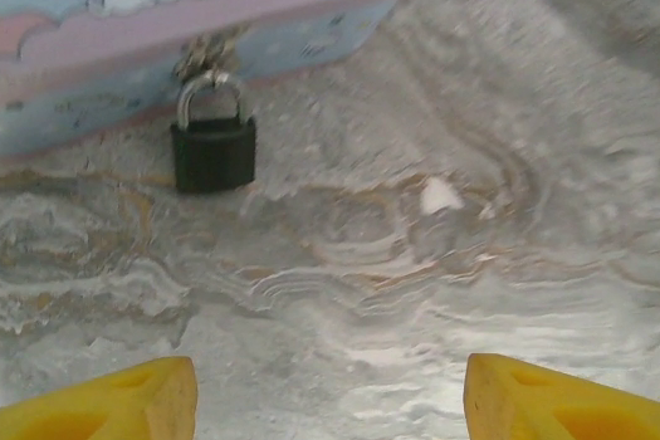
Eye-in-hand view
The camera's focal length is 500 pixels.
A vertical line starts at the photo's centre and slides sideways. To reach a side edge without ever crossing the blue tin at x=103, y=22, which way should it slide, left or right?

right

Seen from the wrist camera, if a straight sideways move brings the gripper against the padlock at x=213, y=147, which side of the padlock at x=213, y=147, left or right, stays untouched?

left

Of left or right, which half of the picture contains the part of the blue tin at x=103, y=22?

left

